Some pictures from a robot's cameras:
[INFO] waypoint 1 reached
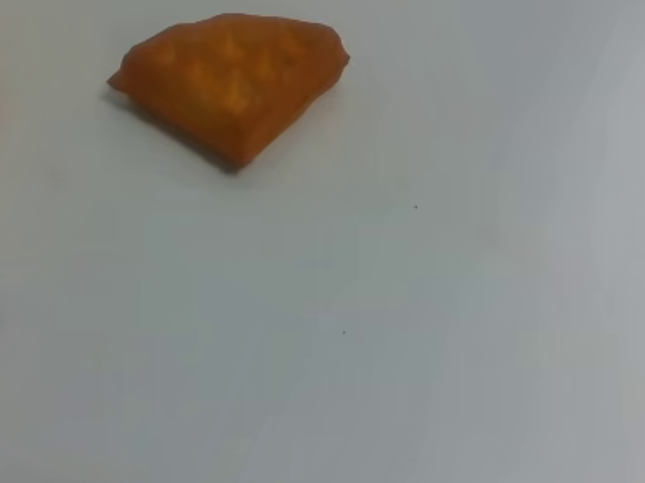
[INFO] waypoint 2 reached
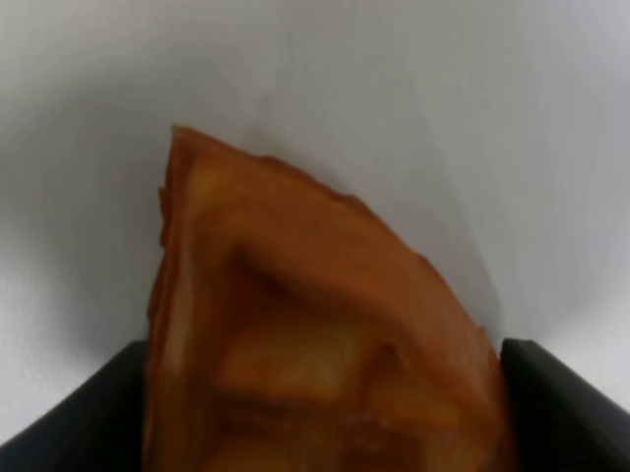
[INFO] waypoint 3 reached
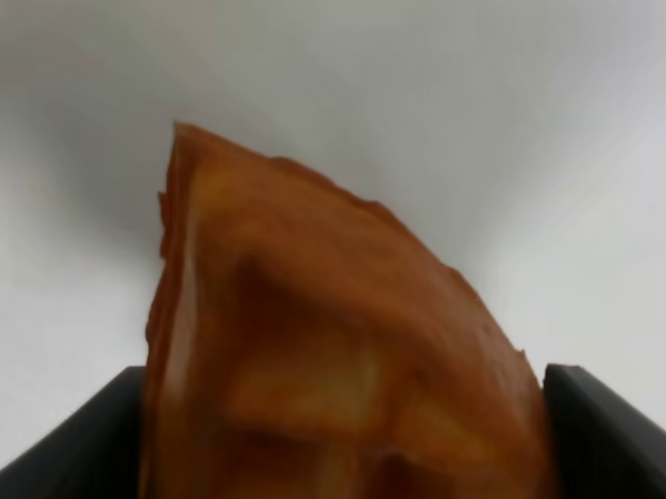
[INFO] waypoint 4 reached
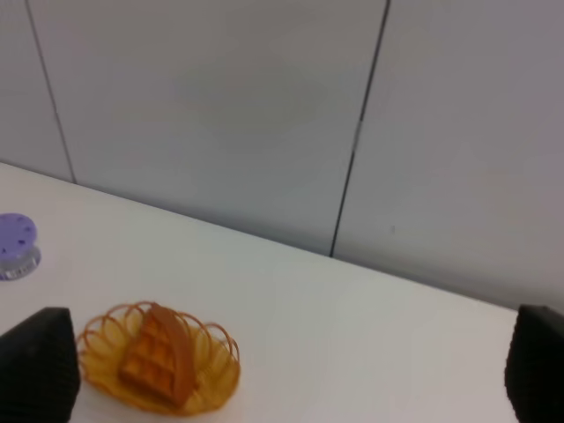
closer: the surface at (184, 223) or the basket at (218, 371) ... the basket at (218, 371)
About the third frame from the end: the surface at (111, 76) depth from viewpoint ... 4.0 in
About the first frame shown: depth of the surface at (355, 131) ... 19.4 in
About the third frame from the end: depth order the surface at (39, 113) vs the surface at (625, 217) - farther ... the surface at (625, 217)
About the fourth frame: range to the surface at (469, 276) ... 28.5 in
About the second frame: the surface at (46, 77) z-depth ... 4.0 in
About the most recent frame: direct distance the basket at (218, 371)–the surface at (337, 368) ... 5.7 in
